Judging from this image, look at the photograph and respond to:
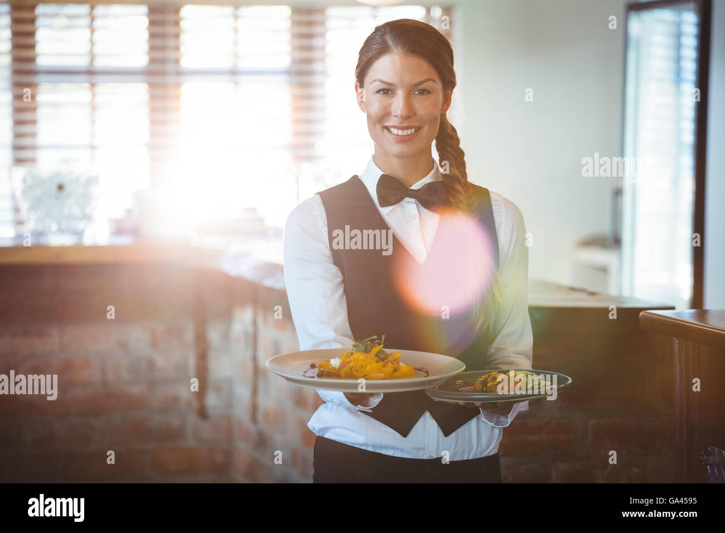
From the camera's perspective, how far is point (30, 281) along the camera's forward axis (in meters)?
1.81

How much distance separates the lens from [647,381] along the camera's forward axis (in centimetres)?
143

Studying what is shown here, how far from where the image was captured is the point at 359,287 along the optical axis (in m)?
1.00

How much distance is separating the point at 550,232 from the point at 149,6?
299 cm

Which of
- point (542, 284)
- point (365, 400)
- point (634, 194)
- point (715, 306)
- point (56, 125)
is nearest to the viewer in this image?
point (365, 400)

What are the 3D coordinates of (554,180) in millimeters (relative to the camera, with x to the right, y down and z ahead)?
(1209, -540, 4207)

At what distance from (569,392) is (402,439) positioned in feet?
1.85

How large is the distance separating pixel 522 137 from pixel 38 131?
10.4ft

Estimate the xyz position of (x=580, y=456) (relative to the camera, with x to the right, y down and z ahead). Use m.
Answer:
(0.47, 0.41, 1.44)

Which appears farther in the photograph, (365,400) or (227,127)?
(227,127)

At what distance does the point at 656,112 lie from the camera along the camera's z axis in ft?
11.8

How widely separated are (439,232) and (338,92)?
140 inches

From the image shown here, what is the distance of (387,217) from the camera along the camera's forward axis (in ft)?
3.39

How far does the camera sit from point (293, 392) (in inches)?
64.2

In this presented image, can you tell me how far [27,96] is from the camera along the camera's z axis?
4.22 m

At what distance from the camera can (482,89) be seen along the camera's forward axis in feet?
14.1

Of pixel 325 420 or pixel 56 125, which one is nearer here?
pixel 325 420

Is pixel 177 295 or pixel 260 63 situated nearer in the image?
pixel 177 295

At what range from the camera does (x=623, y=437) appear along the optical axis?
144 centimetres

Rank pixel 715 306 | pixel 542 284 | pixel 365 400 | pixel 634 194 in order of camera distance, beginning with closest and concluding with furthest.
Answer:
pixel 365 400 → pixel 542 284 → pixel 715 306 → pixel 634 194

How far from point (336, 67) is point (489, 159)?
1.18 metres

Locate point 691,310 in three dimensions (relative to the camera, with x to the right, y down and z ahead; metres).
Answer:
(0.55, 0.07, 1.12)

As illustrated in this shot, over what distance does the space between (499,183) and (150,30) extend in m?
2.49
